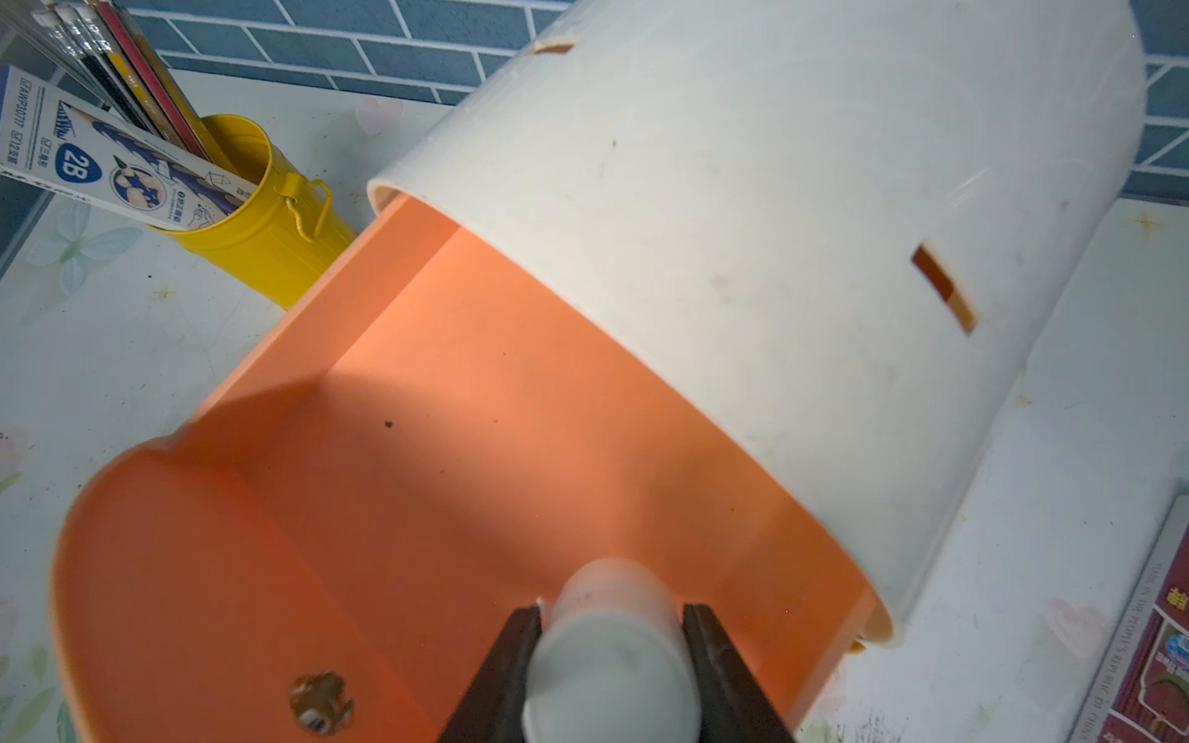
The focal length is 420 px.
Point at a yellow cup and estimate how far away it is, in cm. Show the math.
Position in the image: (282, 238)
Opposite edges: (217, 265), (290, 163)
Apparent size = √((290 − 217)² + (265 − 163)²) = 125 px
True size ≈ 8.6 cm
Depth = focal length × true size / apparent size = 420 × 8.6 / 125 = 28.9 cm
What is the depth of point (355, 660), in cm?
12.3
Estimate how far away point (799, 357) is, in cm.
8.4
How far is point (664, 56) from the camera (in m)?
0.103
